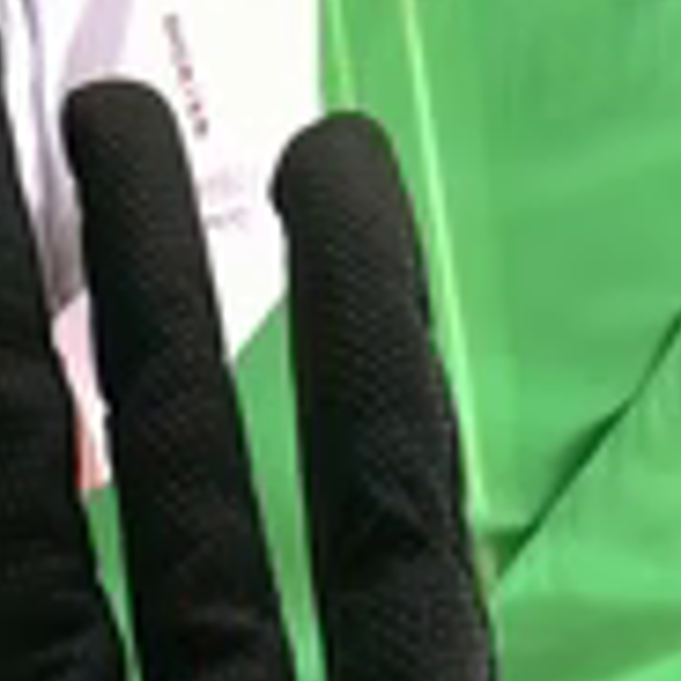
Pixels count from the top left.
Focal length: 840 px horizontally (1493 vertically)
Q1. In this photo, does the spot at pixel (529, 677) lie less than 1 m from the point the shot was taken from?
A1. no

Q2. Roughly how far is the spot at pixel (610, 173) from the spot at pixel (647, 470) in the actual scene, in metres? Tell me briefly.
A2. 0.32 m

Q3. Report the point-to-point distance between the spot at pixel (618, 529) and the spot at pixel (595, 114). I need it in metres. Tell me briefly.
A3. It comes to 0.44 m.

